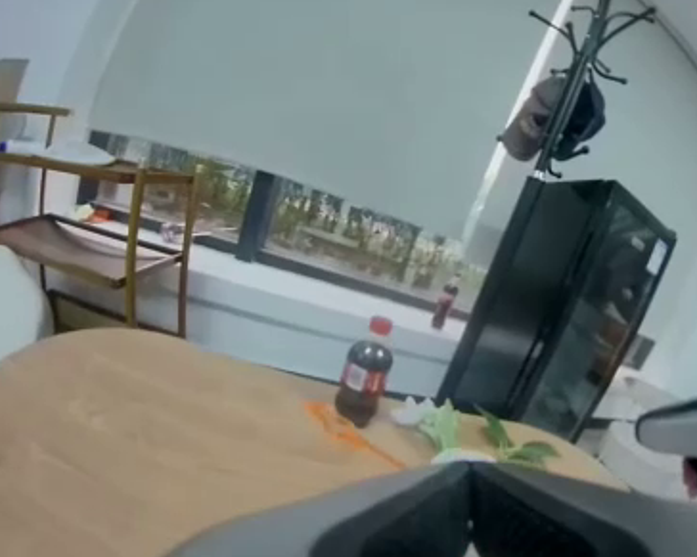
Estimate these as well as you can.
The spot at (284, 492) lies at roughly 26.5 centimetres from the camera.
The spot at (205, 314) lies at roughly 105.1 centimetres from the camera.
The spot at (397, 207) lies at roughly 116.1 centimetres from the camera.
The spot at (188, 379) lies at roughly 40.2 centimetres from the camera.
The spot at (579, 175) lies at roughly 105.1 centimetres from the camera.
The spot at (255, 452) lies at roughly 31.0 centimetres from the camera.
